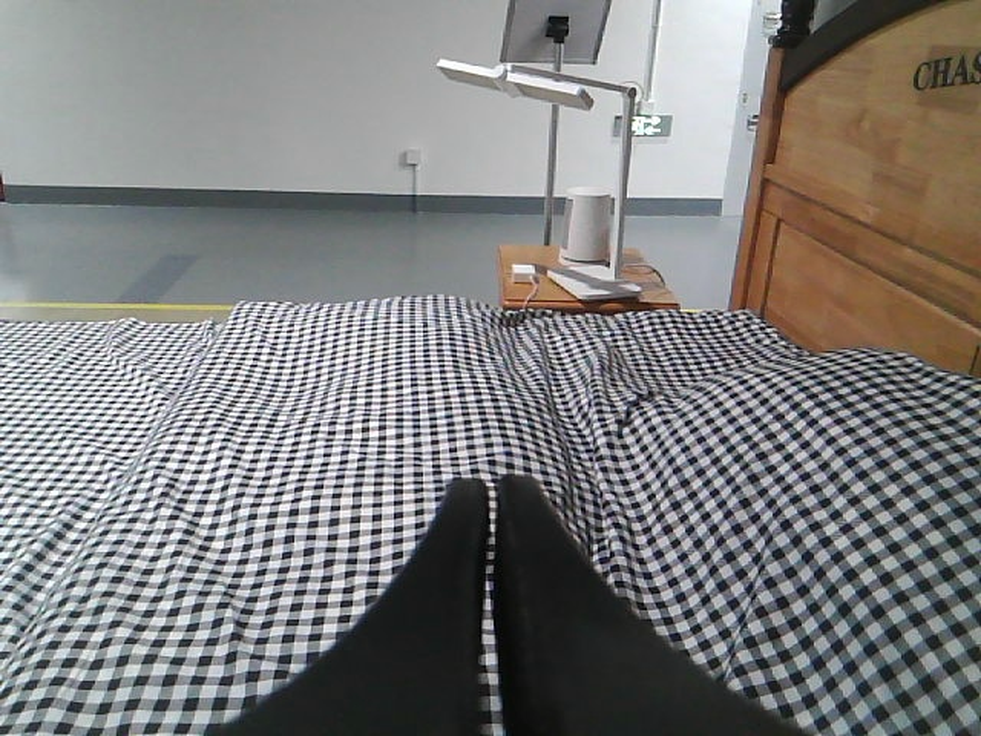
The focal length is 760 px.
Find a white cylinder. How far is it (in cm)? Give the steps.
Location: (586, 223)
Edges: (584, 263), (591, 188)
Span in the image = √((591 − 584)² + (263 − 188)²) = 75 px
True span ≈ 18.8 cm
Distance from the camera = focal length × true span / span in the image = 760 × 18.8 / 75 = 190.5 cm
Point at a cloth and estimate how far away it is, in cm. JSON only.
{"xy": [385, 399], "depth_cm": 102.5}
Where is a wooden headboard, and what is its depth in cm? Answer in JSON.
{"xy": [859, 201], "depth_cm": 111.2}
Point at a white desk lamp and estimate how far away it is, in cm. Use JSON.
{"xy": [529, 80], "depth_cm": 146.5}
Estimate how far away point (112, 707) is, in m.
0.550
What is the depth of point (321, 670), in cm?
6.6
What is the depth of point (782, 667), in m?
0.627
